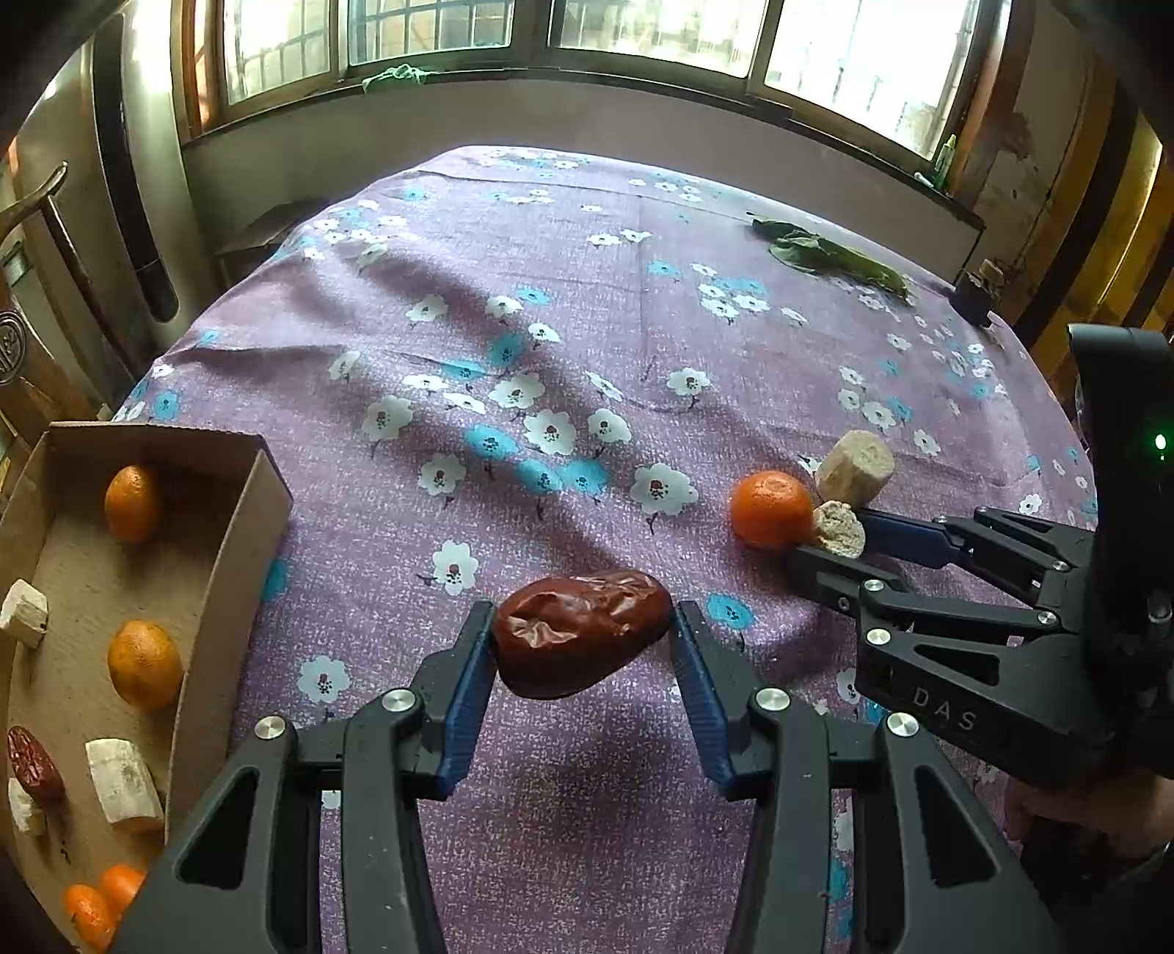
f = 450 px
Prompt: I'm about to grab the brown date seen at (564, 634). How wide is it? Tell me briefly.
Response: I'd estimate 26 millimeters.

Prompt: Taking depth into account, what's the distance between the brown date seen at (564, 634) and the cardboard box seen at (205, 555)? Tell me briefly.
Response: Looks like 159 millimeters.

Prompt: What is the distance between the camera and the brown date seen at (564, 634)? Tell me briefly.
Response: Roughly 96 millimeters from the viewpoint.

